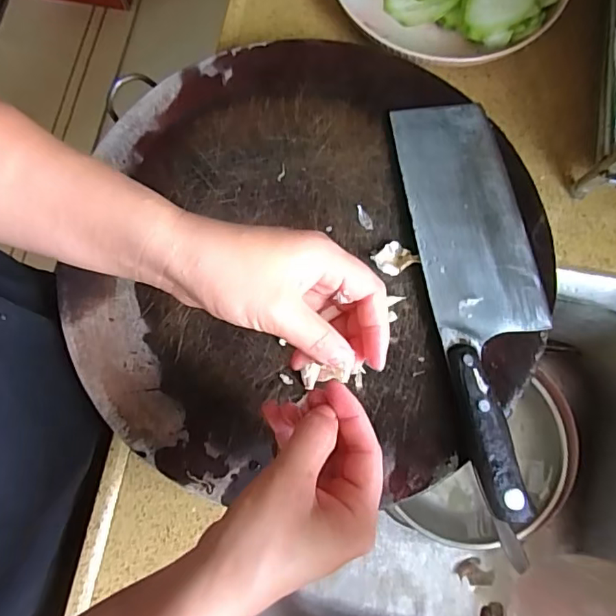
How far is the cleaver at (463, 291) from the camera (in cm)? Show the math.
Edge pixels: (428, 109), (531, 521)
True size ≈ 30.0 cm
Size in the image = √((531 - 428)² + (521 - 109)²) = 425 px
Focal length ≈ 520 px
Distance from the camera = focal length · true size / size in the image = 520 · 30.0 / 425 = 36.7 cm
